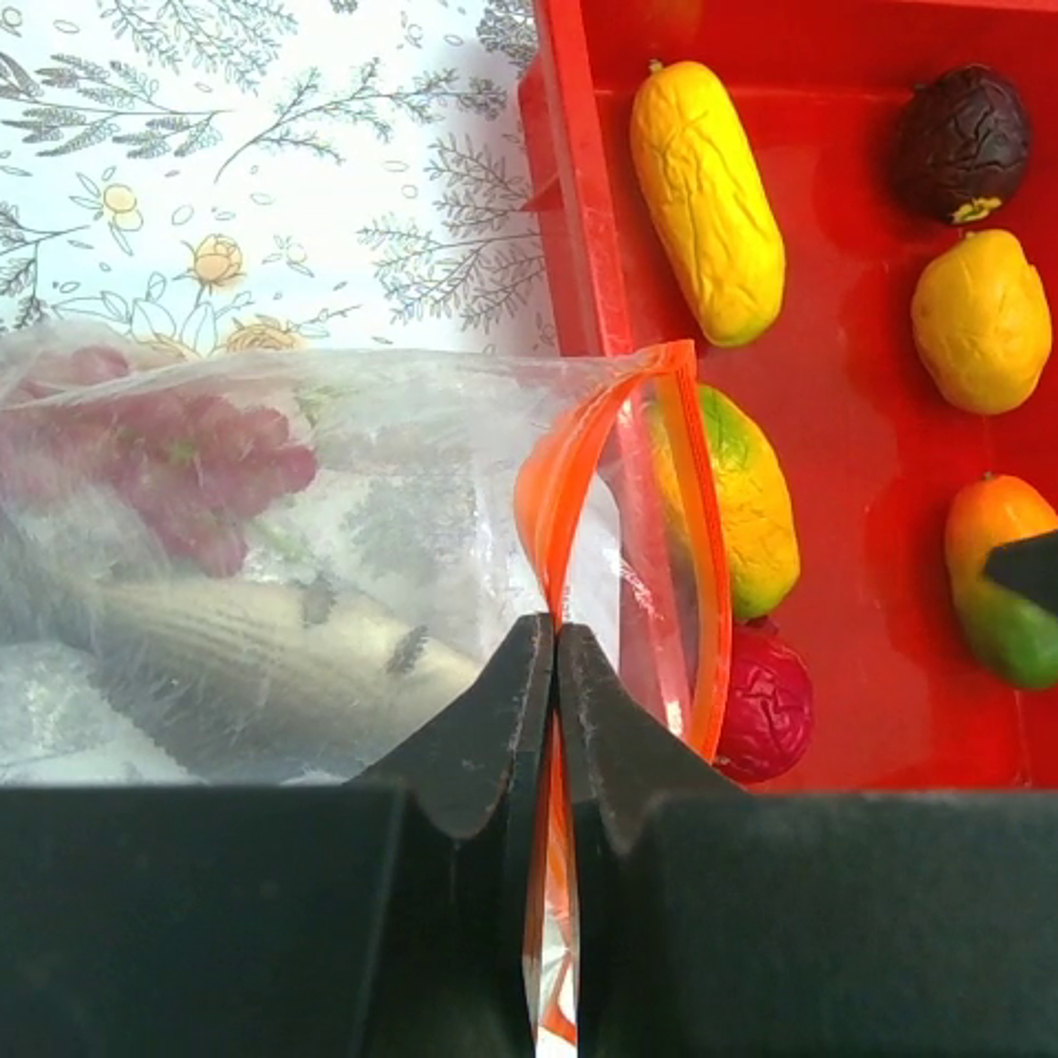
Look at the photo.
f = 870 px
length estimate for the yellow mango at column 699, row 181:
4.7 inches
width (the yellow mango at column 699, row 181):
1.9 inches
